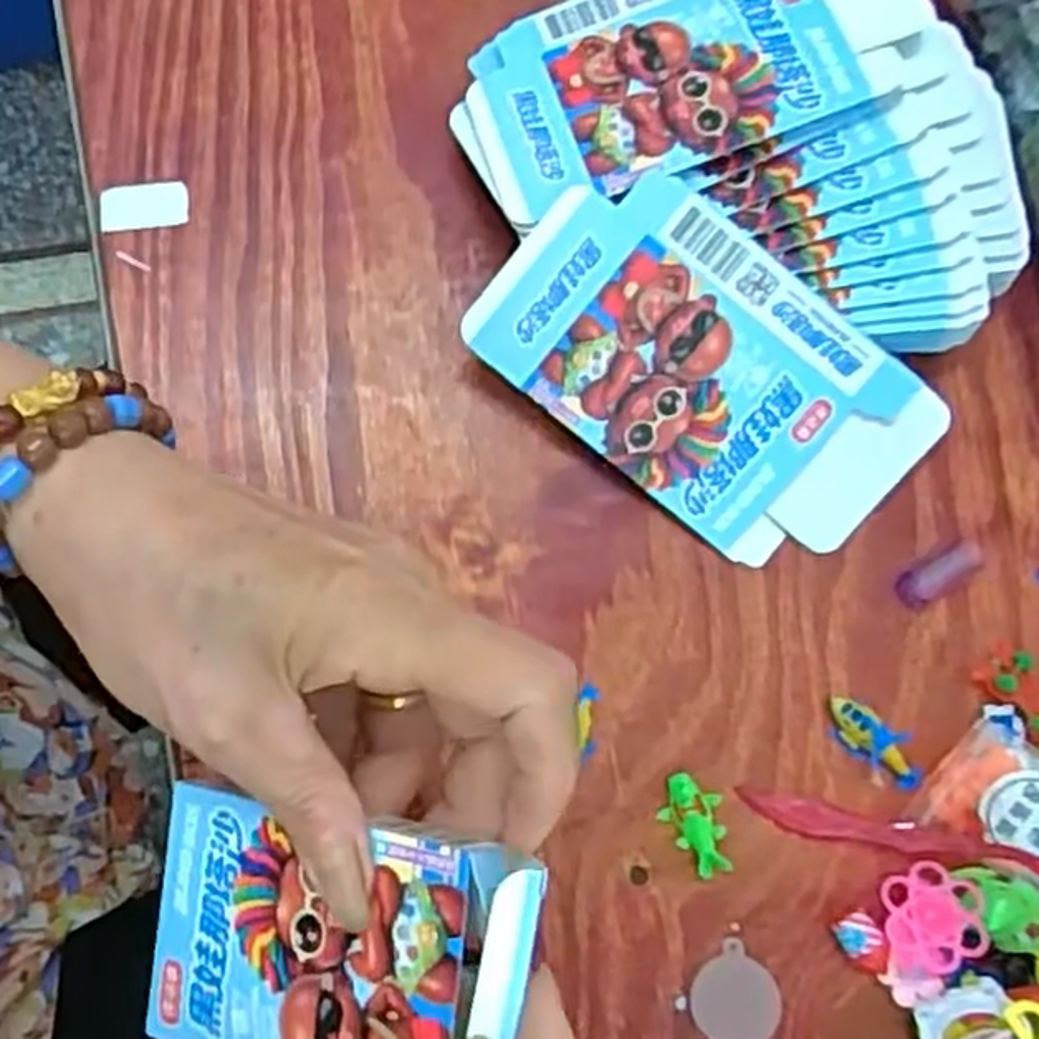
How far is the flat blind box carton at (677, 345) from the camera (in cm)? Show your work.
Endpoints: (534, 227), (876, 506)
Real size ≈ 14.8 cm
Size in pixels = √((876 − 534)² + (506 − 227)²) = 441 px
Focal length ≈ 1080 px
Distance = focal length × real size ÷ size in pixels = 1080 × 14.8 ÷ 441 = 36.2 cm
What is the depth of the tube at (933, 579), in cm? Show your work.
Endpoints: (899, 599), (978, 546)
Real size ≈ 3.2 cm
Size in pixels = √((978 − 899)² + (599 − 546)²) = 95 px
Distance = focal length × real size ÷ size in pixels = 1080 × 3.2 ÷ 95 = 36.4 cm
